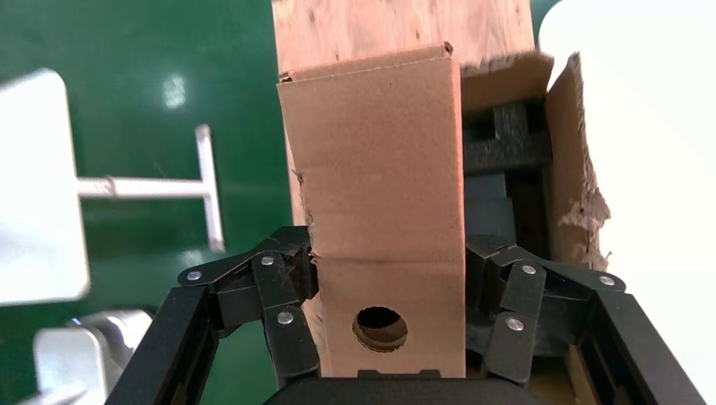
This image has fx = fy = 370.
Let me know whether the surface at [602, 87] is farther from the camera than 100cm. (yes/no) no
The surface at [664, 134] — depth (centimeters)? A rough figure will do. 42cm
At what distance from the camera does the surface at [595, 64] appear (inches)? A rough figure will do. 17in
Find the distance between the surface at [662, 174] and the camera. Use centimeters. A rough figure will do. 43cm
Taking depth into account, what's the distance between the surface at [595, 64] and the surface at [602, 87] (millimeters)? 29mm
